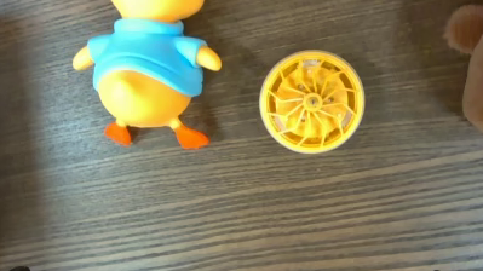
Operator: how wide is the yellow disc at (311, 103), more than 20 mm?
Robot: Yep
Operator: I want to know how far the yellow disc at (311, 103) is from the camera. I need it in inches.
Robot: 7.6
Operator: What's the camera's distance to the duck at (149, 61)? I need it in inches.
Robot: 7.3
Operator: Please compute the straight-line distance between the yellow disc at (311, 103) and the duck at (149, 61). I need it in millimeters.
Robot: 81
